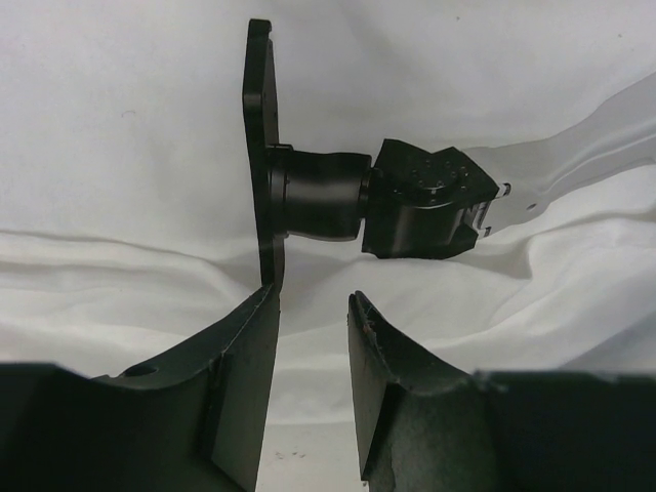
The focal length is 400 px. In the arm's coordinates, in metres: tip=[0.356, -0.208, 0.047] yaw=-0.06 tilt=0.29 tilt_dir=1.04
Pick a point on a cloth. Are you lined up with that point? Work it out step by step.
Cloth: pixel (128, 245)
Going straight down, the gripper lands at: (305, 250)
Error right in the image ≈ -0.072 m
Error up in the image ≈ 0.008 m
Image right, in the arm's axes = (cos(yaw), sin(yaw)) = (cos(-0.06), sin(-0.06)) = (0.998, -0.060)
Image up, in the arm's axes = (-sin(yaw), cos(yaw)) = (0.060, 0.998)
Move = error right × image right + error up × image up = -0.072 × (0.998, -0.060) + 0.008 × (0.060, 0.998) = (-0.071, 0.012) m
New position = tip + move = (0.356, -0.208) + (-0.071, 0.012) = (0.285, -0.196) m
Length of the move = √((-0.071)² + 0.012²) = 0.072 m
Lined up (within 0.02 m)? 0.072 ≥ 0.02, so no
